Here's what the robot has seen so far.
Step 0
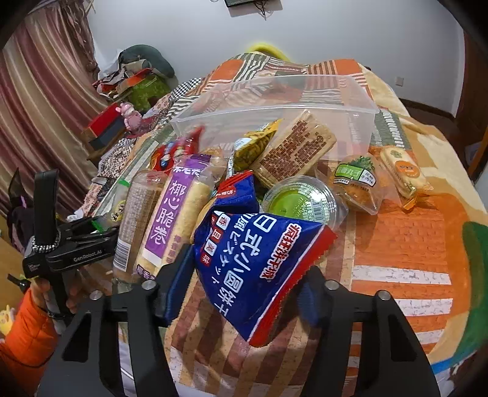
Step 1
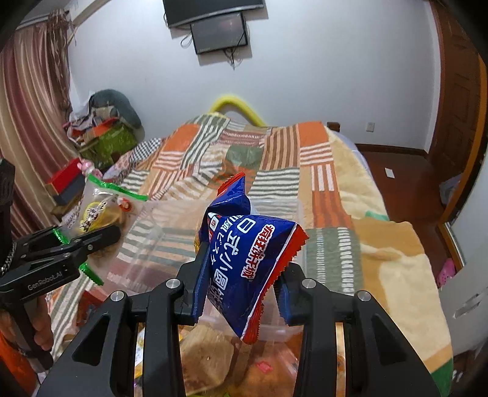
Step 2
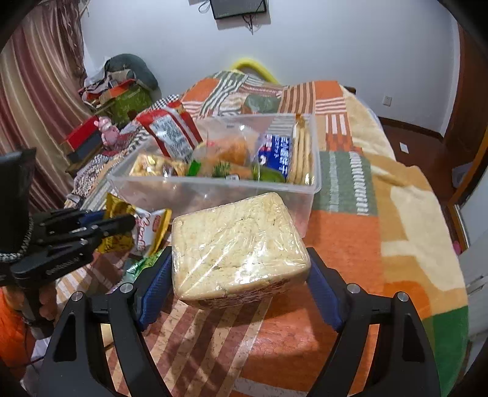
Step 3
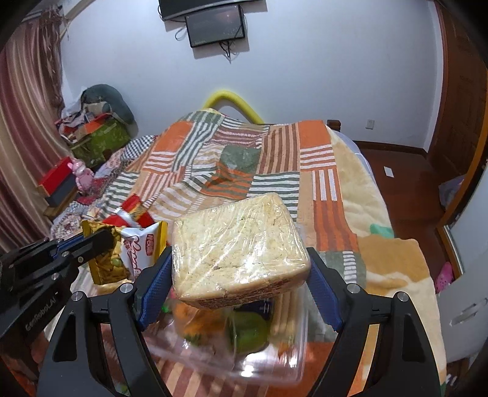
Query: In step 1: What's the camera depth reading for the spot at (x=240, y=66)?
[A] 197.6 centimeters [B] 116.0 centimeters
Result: B
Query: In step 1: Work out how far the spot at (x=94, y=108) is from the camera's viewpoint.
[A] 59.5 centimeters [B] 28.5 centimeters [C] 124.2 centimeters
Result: C
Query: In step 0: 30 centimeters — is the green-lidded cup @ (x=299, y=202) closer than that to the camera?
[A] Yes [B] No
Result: A
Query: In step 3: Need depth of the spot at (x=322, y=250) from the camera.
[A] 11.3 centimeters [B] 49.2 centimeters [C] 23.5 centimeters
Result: C
